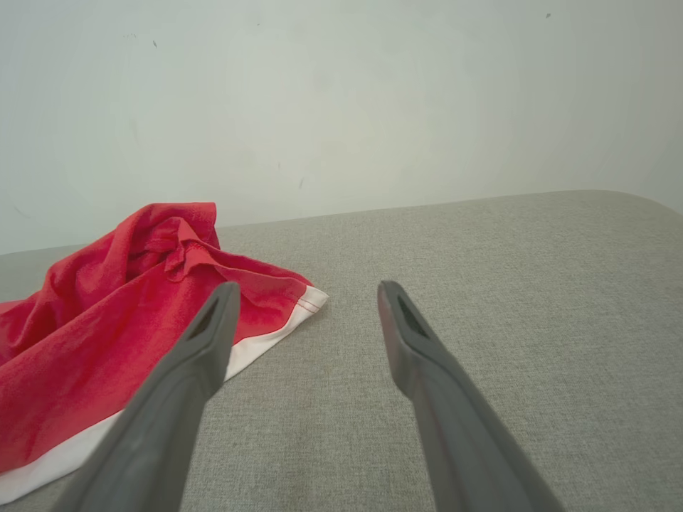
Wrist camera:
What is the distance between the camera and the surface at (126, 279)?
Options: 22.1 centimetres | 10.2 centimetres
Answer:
22.1 centimetres
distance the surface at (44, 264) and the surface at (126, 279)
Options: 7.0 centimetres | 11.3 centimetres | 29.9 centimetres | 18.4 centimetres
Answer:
29.9 centimetres
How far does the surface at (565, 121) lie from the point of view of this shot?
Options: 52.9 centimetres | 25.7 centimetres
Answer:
52.9 centimetres
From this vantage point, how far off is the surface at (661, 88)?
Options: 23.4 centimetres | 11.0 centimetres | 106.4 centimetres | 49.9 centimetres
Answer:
49.9 centimetres
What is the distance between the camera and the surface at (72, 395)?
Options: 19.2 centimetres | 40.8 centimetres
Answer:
19.2 centimetres
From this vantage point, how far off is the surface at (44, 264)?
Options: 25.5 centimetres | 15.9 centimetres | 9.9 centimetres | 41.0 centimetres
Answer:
41.0 centimetres
